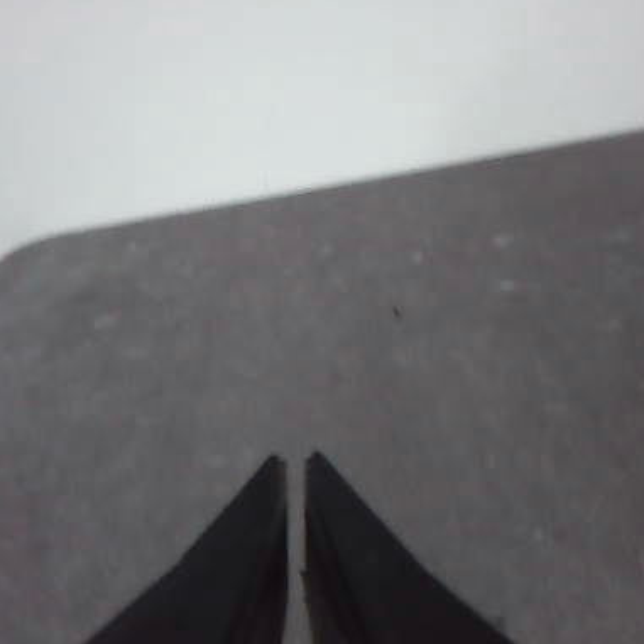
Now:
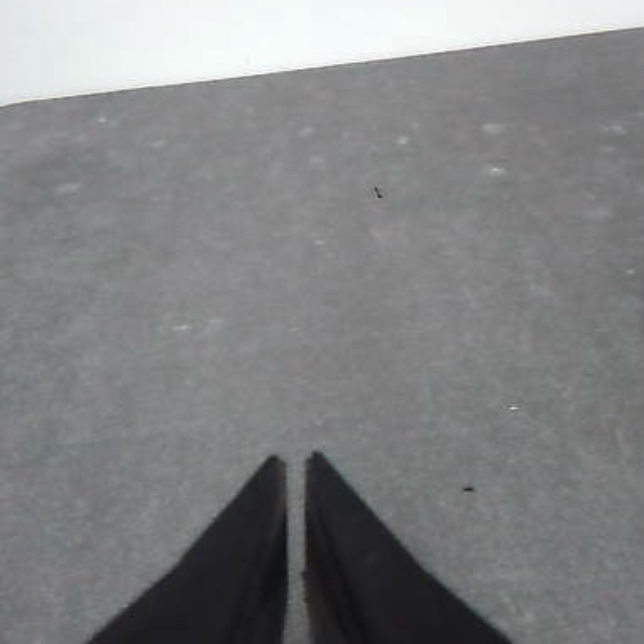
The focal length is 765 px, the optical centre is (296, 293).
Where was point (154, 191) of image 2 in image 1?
[185, 320]
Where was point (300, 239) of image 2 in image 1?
[324, 363]
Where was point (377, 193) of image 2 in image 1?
[396, 313]
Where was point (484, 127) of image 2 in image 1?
[495, 240]
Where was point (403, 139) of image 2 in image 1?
[417, 255]
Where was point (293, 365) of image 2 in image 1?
hidden
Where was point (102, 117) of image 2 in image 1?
[132, 246]
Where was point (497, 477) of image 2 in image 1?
[527, 609]
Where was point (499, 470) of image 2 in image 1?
[529, 601]
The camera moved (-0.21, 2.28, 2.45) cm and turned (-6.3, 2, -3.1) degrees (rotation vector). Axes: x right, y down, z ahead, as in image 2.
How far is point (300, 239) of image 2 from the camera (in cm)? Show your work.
Match in image 1: (324, 363)
Lens distortion: small
Without the rotation = (324, 363) rotated by (6.3, -2, 3.1) degrees = (296, 279)
Parallax in y = 279 - 239 = 40 px
Pixels from centre = 279 - 293 = -14 px
Depth = (focal length · move down - pixels from centre · move ahead) / parallax = (765 · 2.28 - (-14) · 2.45) / 40 = (1744.2 - (-34.3)) / 40 = 1778.5 / 40 = 44.5 cm
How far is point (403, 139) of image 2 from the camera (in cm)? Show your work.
Match in image 1: (417, 255)
Lens distortion: small
Without the rotation = (417, 255) rotated by (6.3, -2, 3.1) degrees = (395, 176)
Parallax in y = 176 - 139 = 37 px
Pixels from centre = 176 - 293 = -117 px
Depth = (focal length · move down - pixels from centre · move ahead) / parallax = (765 · 2.28 - (-117) · 2.45) / 37 = (1744.2 - (-286.65)) / 37 = 2030.85 / 37 = 54.9 cm
